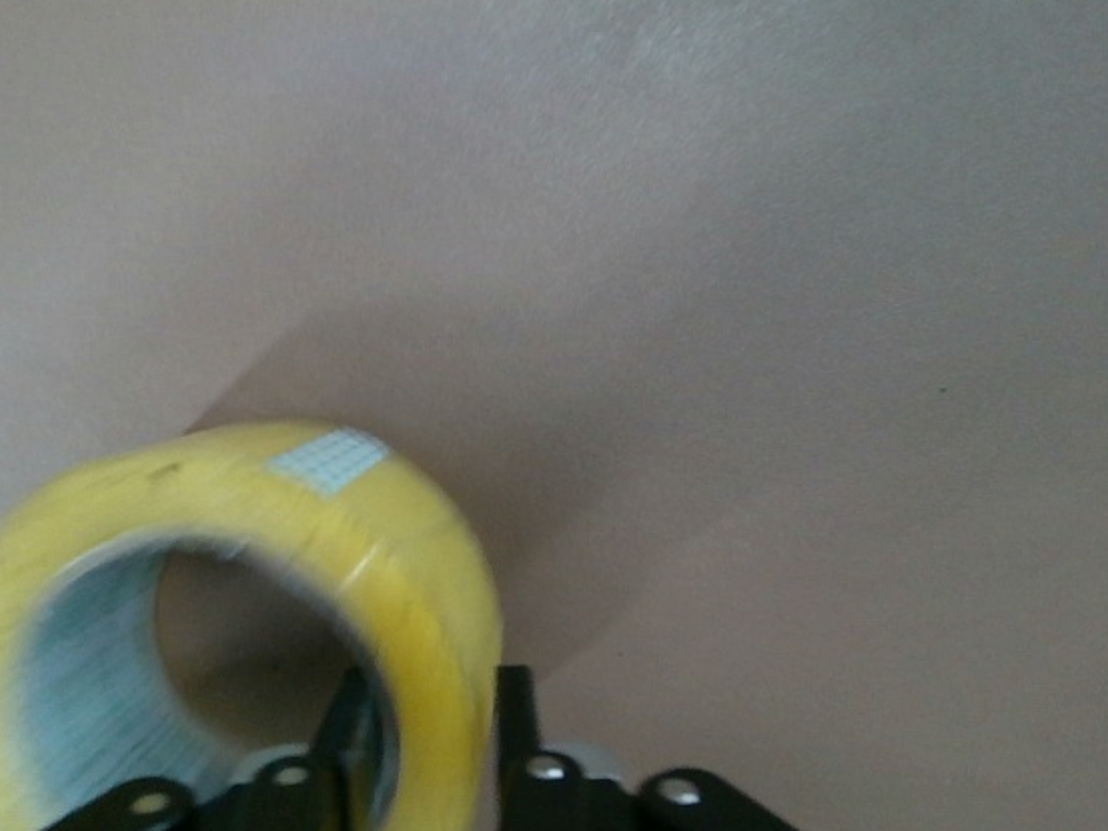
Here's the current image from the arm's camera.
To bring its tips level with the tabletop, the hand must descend 3.8 cm.
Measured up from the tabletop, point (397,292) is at 0.0 cm.
